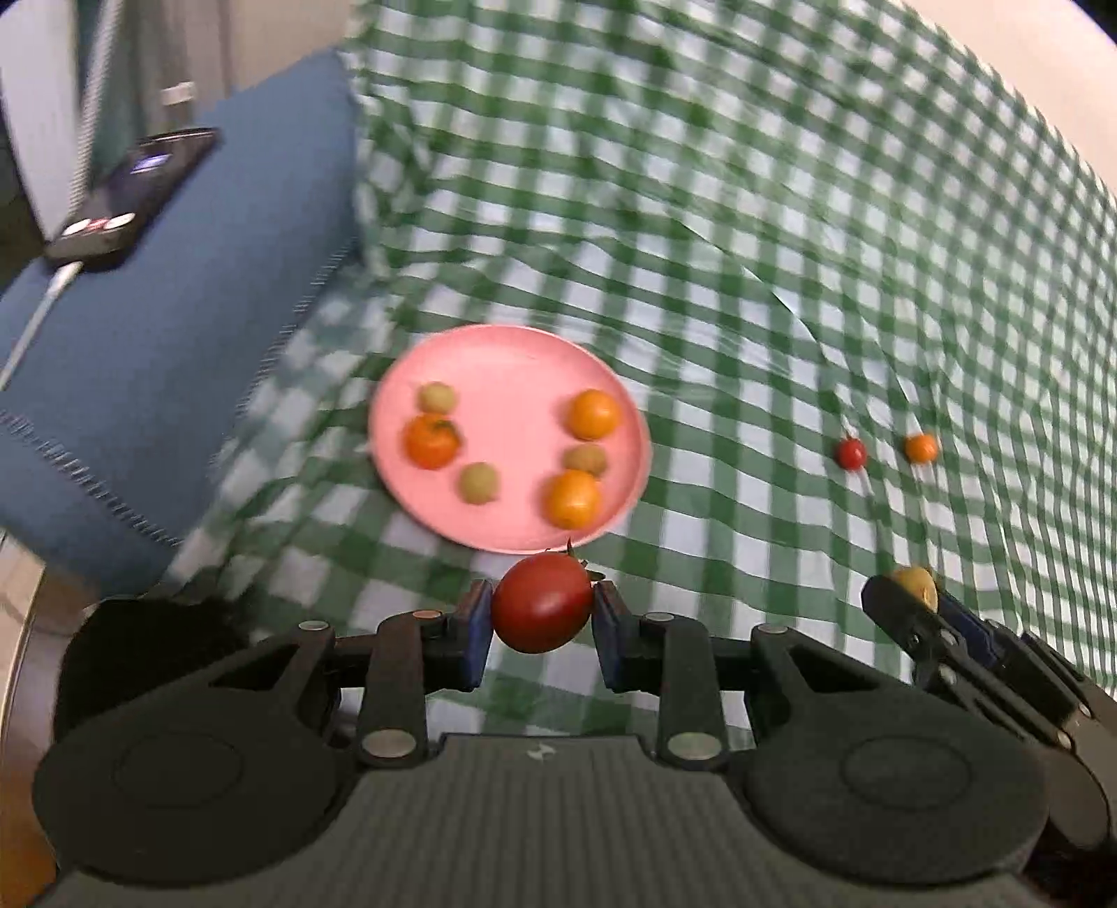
Q1. How wide is the small orange fruit @ (595, 414), so I know how far to open the claw?
A1. roughly 3.7 centimeters

Q2. Hey, which is nearer the camera, the small orange fruit @ (595, 414) or the green checked cloth?
A2. the small orange fruit

Q3. Find the true width of the pink plate.
A3. roughly 20.0 centimeters

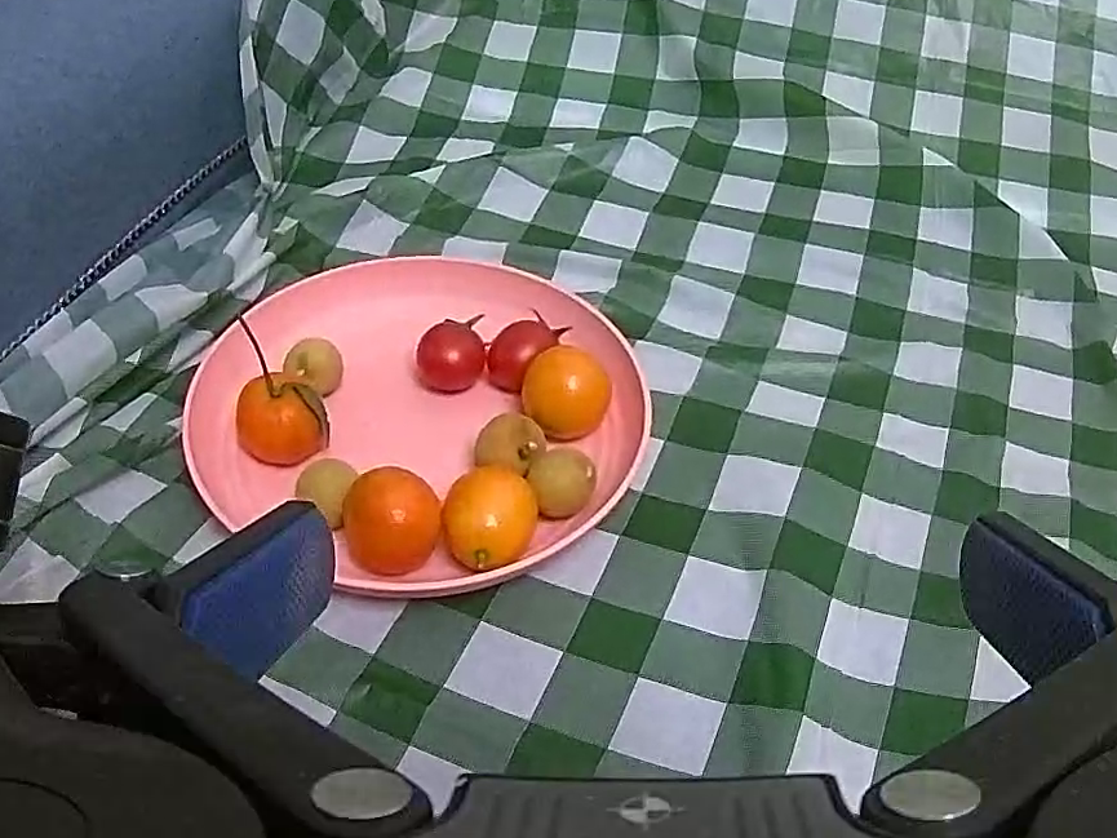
Q4. How wide is the tomato @ (490, 509), so I know how far to open the claw?
A4. roughly 3.5 centimeters

Q5. Hey, which is nearer the camera, the tomato @ (490, 509) or the plate?
A5. the tomato

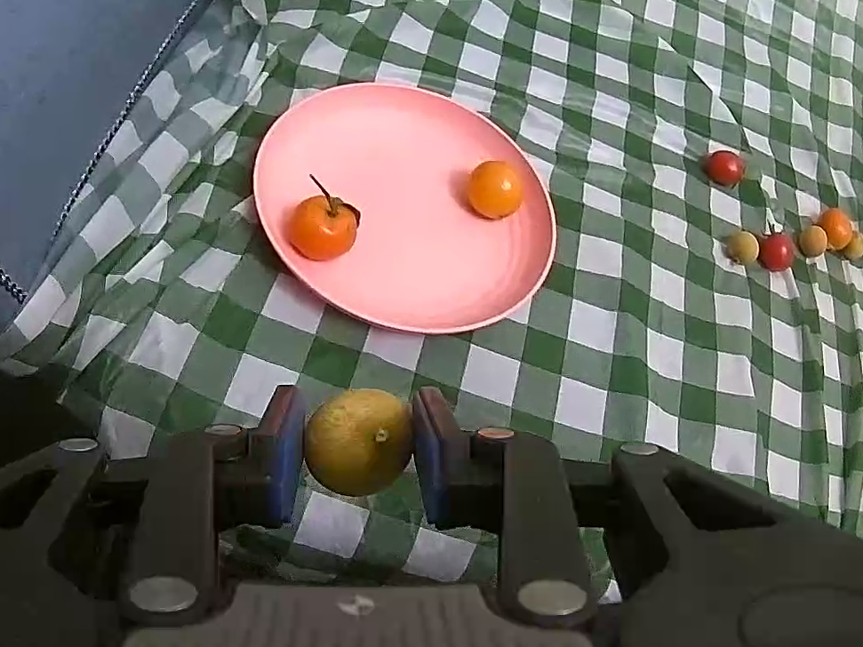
Q6. Hey, which is nearer the camera, the yellow-green fruit @ (361, 432) or the pink plate?
A6. the yellow-green fruit

